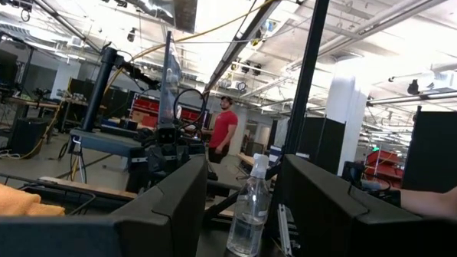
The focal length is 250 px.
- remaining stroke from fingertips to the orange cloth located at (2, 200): 145 mm
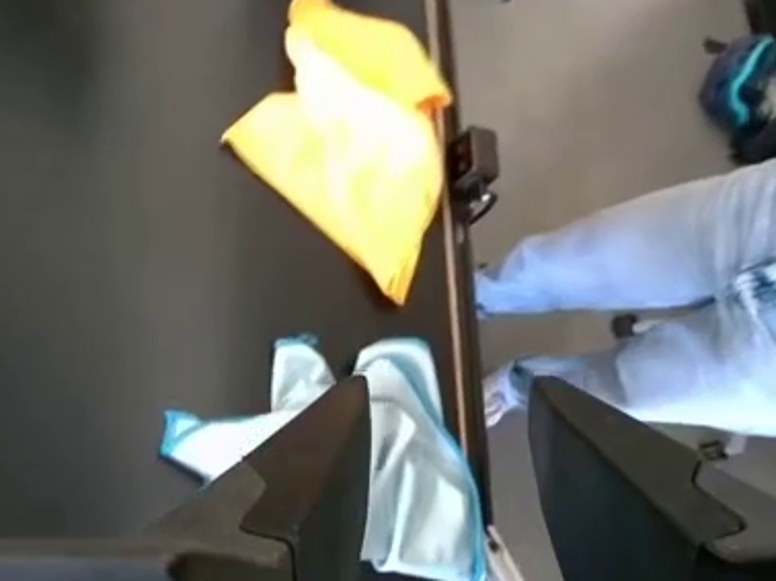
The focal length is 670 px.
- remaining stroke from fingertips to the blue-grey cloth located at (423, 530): 299 mm
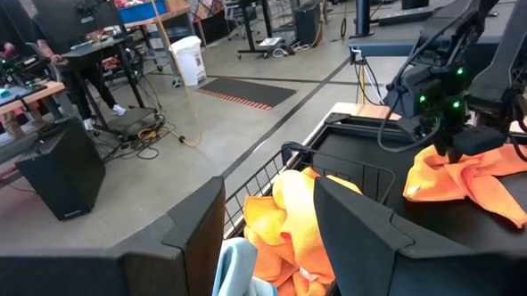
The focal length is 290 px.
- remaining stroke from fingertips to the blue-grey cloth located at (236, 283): 128 mm
